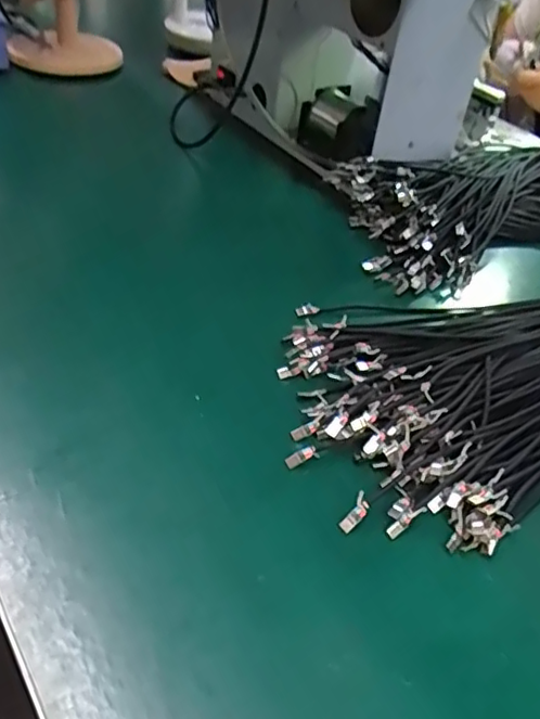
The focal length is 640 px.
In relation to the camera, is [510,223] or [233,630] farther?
[510,223]

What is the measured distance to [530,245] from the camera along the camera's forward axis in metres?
0.793

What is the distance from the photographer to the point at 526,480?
48.1cm

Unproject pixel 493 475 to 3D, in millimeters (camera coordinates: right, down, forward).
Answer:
(164, 85, 472)

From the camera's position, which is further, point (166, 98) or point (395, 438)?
point (166, 98)

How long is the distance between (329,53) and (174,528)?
68.6cm

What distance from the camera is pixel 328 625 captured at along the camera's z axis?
389 mm

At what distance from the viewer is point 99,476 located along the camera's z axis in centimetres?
45.1

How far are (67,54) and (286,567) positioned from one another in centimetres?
97.7

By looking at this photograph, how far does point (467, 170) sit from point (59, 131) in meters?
0.682

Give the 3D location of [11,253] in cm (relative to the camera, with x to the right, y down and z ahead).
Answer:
(-45.4, -18.6, 111.1)

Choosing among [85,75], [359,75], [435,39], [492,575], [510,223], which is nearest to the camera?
[492,575]

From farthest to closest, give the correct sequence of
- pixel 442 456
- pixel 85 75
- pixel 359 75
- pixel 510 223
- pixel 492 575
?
1. pixel 85 75
2. pixel 359 75
3. pixel 510 223
4. pixel 442 456
5. pixel 492 575

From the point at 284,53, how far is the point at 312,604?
0.753 meters

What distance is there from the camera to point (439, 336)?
605mm

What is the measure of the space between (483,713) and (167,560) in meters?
0.204

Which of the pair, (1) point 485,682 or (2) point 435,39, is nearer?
(1) point 485,682

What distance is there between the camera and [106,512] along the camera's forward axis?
43.2 centimetres

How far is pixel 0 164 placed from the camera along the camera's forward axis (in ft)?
3.368

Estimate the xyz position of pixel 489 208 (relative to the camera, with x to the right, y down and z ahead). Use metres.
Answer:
(0.256, -0.175, 0.752)

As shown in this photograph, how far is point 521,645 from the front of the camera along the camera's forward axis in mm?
392

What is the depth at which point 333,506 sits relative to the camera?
1.470 ft

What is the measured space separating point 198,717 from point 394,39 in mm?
666
